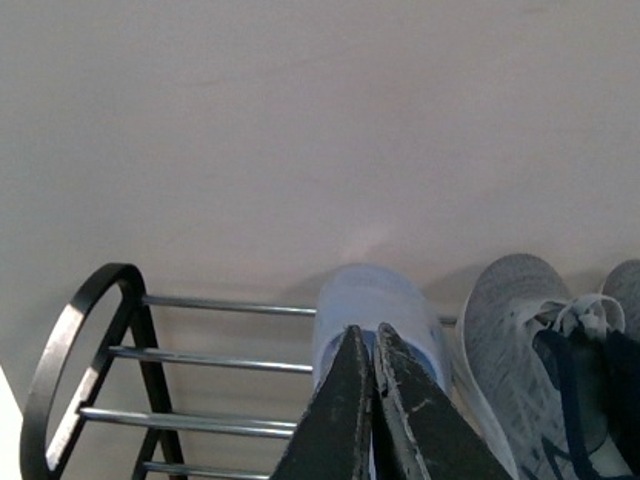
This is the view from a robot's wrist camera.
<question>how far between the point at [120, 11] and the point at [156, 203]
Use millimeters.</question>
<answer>Estimated: 158 millimeters.</answer>
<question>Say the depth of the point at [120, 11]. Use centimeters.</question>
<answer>It's about 40.9 centimeters away.</answer>
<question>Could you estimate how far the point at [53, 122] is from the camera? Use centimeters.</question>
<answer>Maybe 46.7 centimeters.</answer>
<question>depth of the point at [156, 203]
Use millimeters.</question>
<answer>Estimated at 504 millimeters.</answer>
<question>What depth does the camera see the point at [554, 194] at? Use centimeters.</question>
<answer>Its depth is about 46.5 centimeters.</answer>
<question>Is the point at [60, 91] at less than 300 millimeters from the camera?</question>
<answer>nope</answer>
